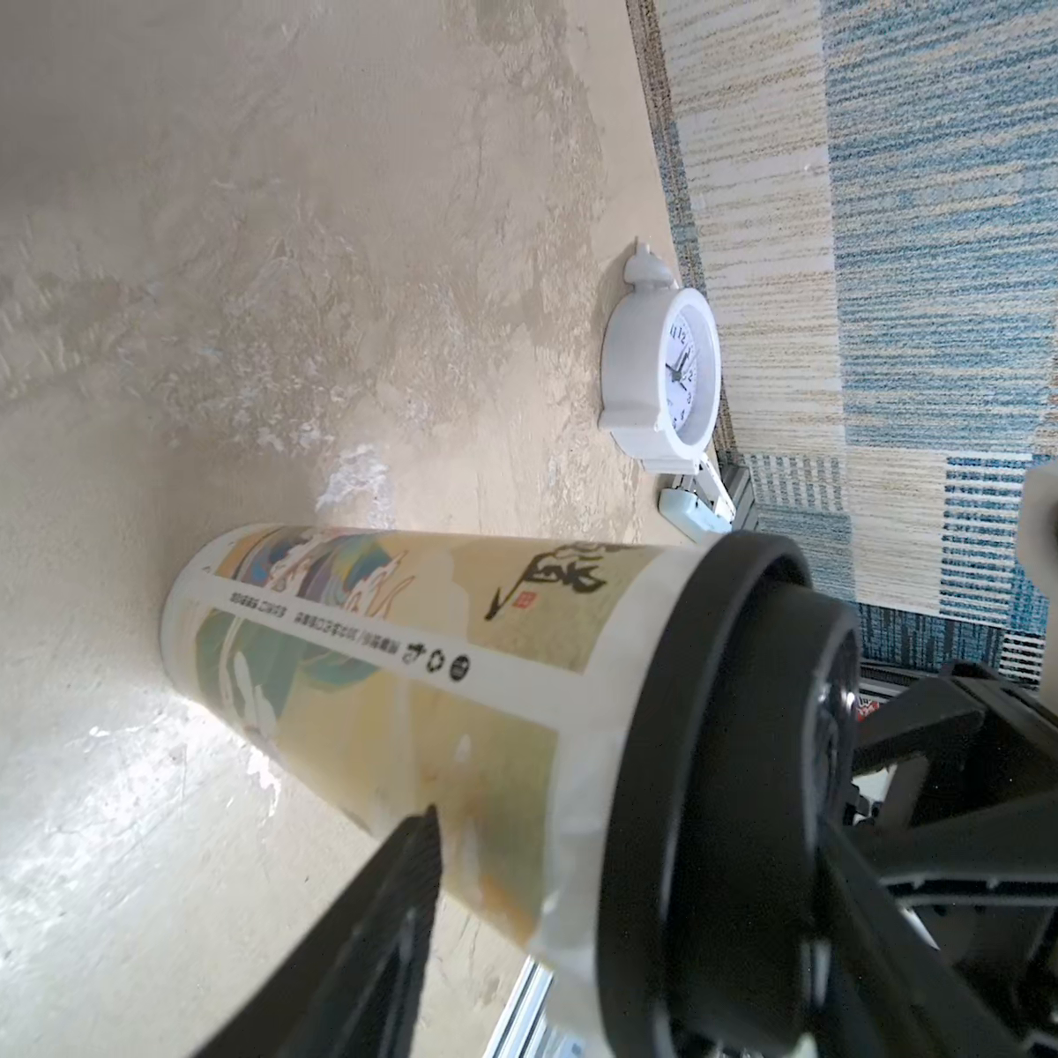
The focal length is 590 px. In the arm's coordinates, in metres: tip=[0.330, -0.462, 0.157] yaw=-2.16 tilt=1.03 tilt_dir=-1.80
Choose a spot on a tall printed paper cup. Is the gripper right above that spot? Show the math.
Tall printed paper cup: at (429, 666)
Spot straight below the gripper: (617, 849)
Offset right in the picture ≈ -0.006 m
Offset up in the picture ≈ 0.024 m
Picture right, in the arm's axes = (cos(yaw), sin(yaw)) = (cos(-2.16), sin(-2.16)) = (-0.556, -0.831)
Picture up, in the arm's axes = (-sin(yaw), cos(yaw)) = (0.831, -0.556)
Move = offset right × picture right + offset up × picture up = -0.006 × (-0.556, -0.831) + 0.024 × (0.831, -0.556) = (0.023, -0.008) m
New position = tip + move = (0.330, -0.462) + (0.023, -0.008) = (0.353, -0.470) m
Length of the move = √(0.023² + (-0.008)²) = 0.024 m
Lined up (within 0.02 m)? 0.024 ≥ 0.02, so no
